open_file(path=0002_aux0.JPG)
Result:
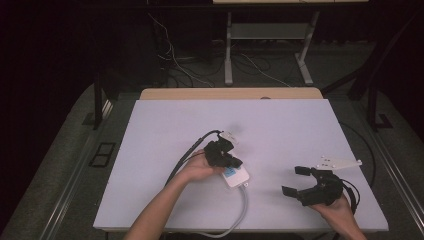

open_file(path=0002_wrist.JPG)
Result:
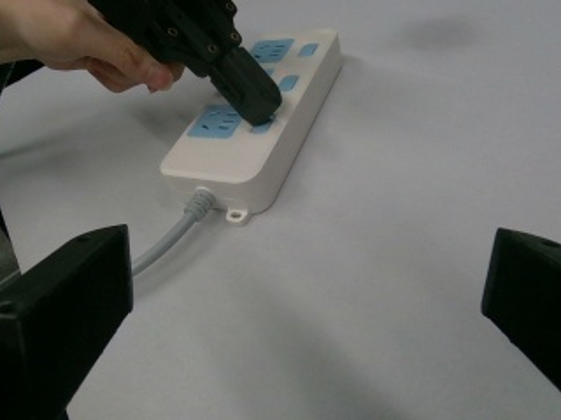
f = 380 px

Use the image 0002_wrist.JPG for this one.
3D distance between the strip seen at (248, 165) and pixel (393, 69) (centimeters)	14.7
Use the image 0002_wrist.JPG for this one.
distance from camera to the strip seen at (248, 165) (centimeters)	20.9
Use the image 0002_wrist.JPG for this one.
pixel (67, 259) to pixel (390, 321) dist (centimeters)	13.1
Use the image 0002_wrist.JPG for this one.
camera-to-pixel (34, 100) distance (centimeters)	43.8
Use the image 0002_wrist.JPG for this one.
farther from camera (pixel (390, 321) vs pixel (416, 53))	pixel (416, 53)
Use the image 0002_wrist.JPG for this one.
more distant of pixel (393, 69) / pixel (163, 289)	pixel (393, 69)
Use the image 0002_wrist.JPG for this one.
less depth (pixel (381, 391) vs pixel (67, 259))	pixel (67, 259)
